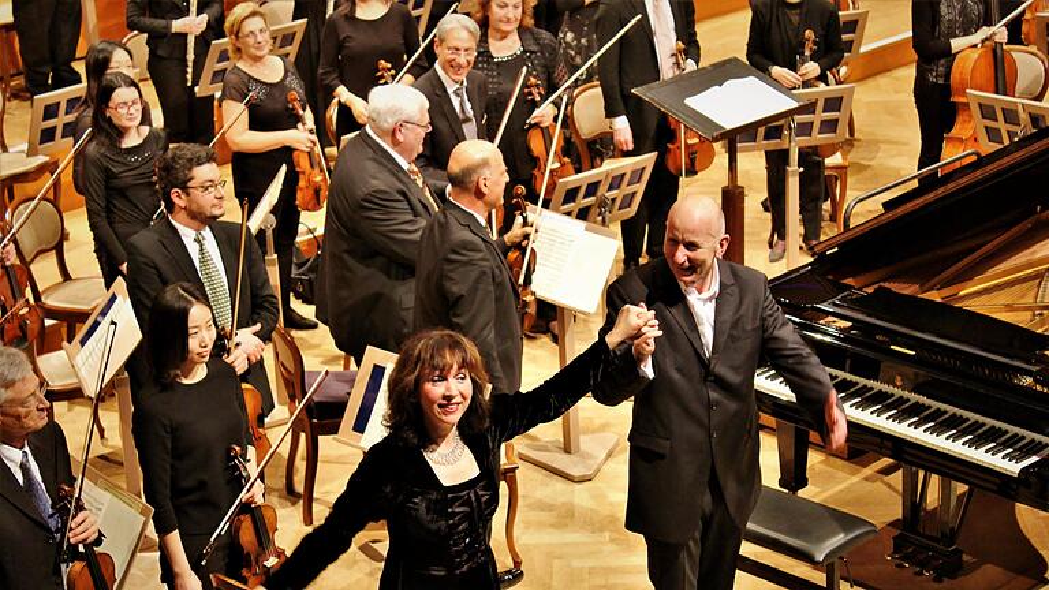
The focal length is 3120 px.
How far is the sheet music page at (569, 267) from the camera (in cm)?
1043.0
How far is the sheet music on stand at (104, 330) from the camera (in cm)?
908.6
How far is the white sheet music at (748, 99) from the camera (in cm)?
1053.1
